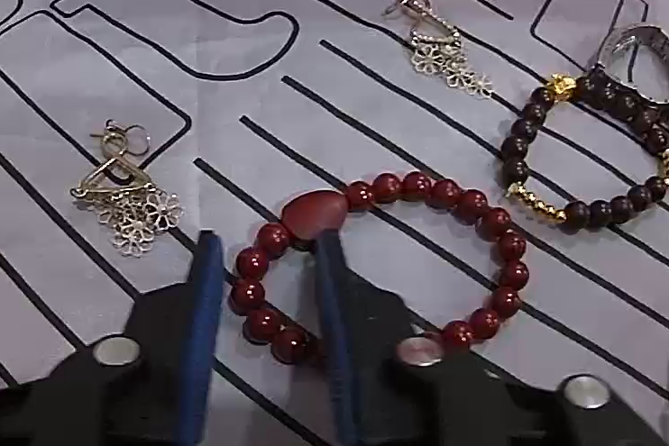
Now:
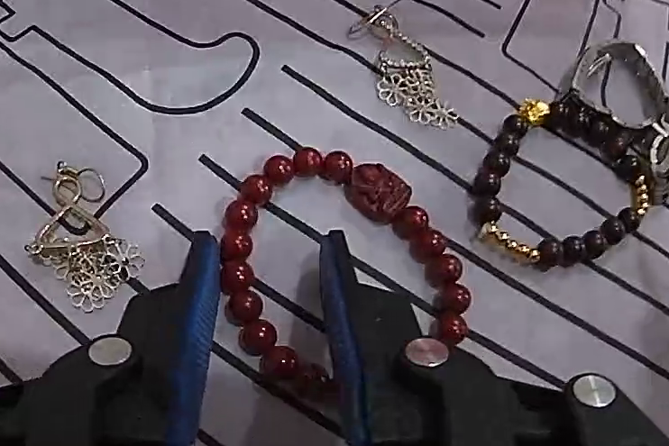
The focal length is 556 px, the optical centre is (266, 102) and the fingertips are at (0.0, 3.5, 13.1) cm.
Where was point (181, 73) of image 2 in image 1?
[226, 45]
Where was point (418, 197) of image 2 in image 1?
[448, 160]
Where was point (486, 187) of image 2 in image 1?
[513, 152]
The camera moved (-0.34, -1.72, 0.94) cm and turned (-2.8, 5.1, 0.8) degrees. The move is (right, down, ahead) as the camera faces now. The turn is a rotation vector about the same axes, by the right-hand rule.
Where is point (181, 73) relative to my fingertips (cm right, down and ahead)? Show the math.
Match in image 1: (226, 45)
Lens distortion: small
Without the rotation = (226, 45) rotated by (2.8, -5.1, -0.8) degrees = (174, 18)
Parallax in y = 18 - 73 = -55 px
Pixels from centre = 18 - 102 = -84 px
Depth = (focal length × move down - pixels from centre × move ahead) / parallax = (556 × (-1.72) - (-84) × 0.94) / (-55) = (-956.32 - (-78.96)) / (-55) = -877.36 / (-55) = 16.0 cm
Right of the camera = (x - centre x) × depth / focal length = (181 - 266) × 16.0 / 556 = -2.4 cm
Down from the camera = (y - centre y) × depth / focal length = (73 - 102) × 16.0 / 556 = -0.8 cm
From the fingertips = (right, down, depth) - fingertips = (-2.4, -0.8, 16.0) - (0.0, 3.5, 13.1) = (-2.4, -4.3, 2.9) cm
Between the fingers? no
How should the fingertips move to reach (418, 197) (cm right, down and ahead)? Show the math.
Match in image 1: (448, 160)
Lens distortion: small
Without the rotation = (448, 160) rotated by (2.8, -5.1, -0.8) degrees = (395, 129)
Parallax in y = 129 - 197 = -68 px
Pixels from centre = 129 - 102 = 27 px
Depth = (focal length × move down - pixels from centre × move ahead) / parallax = (556 × (-1.72) - 27 × 0.94) / (-68) = (-956.32 - 25.38) / (-68) = -981.7 / (-68) = 14.4 cm
Right of the camera ≈ 4.1 cm
Down from the camera ≈ 2.6 cm
From the fingertips = (right, down, depth) - fingertips = (4.1, 2.6, 14.4) - (0.0, 3.5, 13.1) = (4.1, -0.9, 1.3) cm
Between the fingers? maybe
